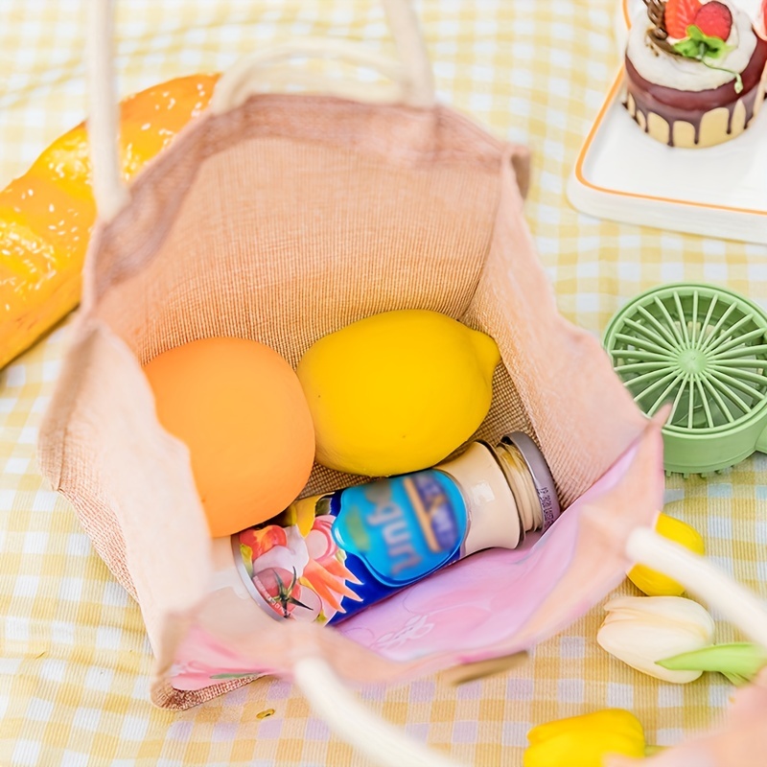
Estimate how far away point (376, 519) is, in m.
0.52
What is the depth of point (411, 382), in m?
0.54
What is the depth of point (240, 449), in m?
0.50
